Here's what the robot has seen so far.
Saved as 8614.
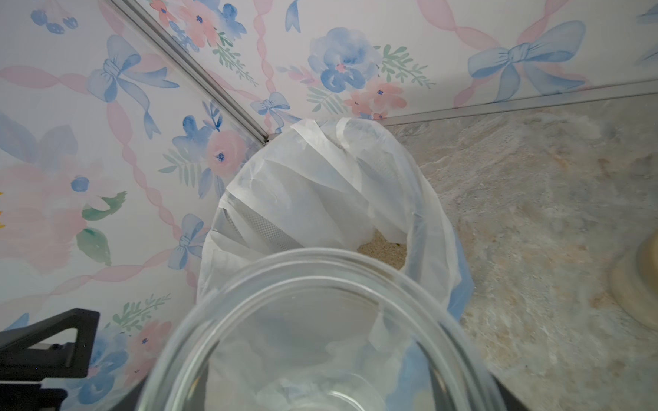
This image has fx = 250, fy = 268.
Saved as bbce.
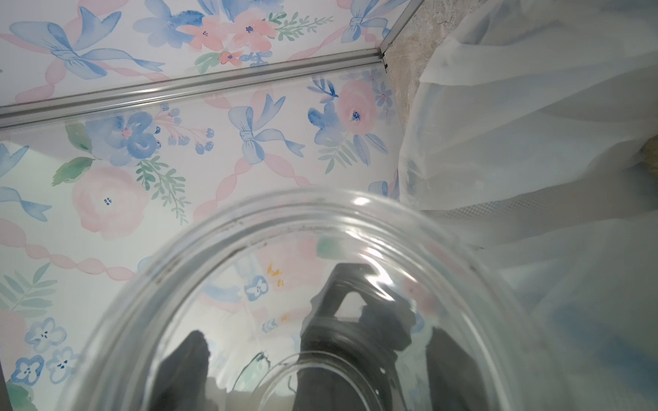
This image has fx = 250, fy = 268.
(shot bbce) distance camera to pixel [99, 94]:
21 inches.
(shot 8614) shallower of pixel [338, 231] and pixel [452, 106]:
Pixel [338, 231].
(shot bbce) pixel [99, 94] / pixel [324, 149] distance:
20 inches.
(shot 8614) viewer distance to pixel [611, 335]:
11 inches.
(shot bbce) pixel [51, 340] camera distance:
19 inches.
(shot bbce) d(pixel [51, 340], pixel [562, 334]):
31 inches.
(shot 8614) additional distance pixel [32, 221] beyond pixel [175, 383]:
15 inches.
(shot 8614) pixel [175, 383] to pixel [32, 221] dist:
25 inches.
